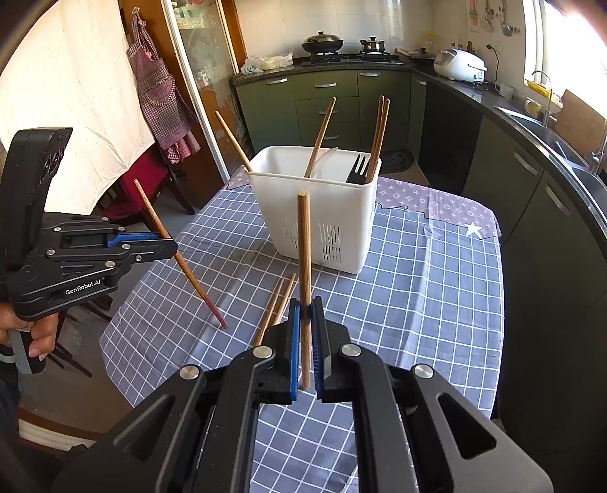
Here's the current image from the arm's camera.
1. If you stretched a string from pixel (389, 294) straight to pixel (440, 229), how long would it be?
A) 25.8 cm
B) 16.0 cm
C) 67.2 cm
D) 41.6 cm
B) 16.0 cm
2. When you look at this photo, can you tell me which of the two, pixel (156, 84) or pixel (440, 229), is positioned farther away from the camera that took it?
A) pixel (156, 84)
B) pixel (440, 229)
A) pixel (156, 84)
3. Is pixel (318, 304) or pixel (487, 166) the nearer one?
A) pixel (318, 304)
B) pixel (487, 166)
A) pixel (318, 304)
